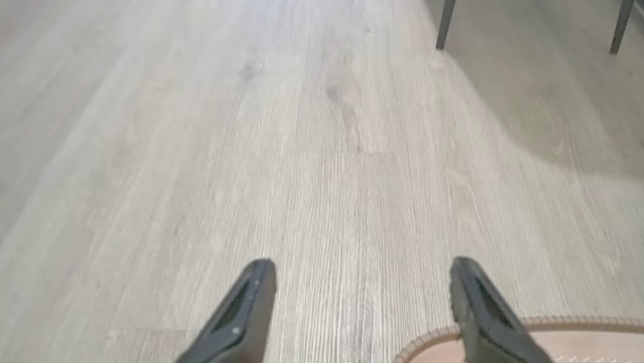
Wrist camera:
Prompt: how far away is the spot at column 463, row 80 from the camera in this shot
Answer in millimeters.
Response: 832 mm

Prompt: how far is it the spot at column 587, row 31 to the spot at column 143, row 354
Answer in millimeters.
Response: 1066 mm

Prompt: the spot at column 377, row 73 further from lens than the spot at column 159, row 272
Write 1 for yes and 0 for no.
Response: 1

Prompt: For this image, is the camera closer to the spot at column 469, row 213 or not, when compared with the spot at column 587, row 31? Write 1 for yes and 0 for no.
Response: 1

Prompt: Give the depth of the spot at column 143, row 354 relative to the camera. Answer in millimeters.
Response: 498 mm

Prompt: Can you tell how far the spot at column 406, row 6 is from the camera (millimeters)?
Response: 1040 mm

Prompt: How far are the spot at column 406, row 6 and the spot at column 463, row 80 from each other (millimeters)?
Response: 309 mm

